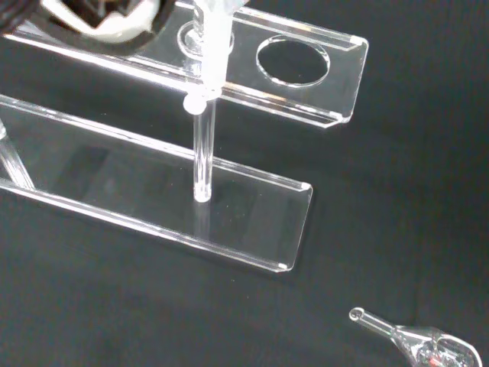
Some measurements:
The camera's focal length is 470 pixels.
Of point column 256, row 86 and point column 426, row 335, point column 426, row 335 is lower.
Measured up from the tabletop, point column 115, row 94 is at 0 mm.
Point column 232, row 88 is 180 mm above the tabletop.
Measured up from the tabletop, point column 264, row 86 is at 182 mm.
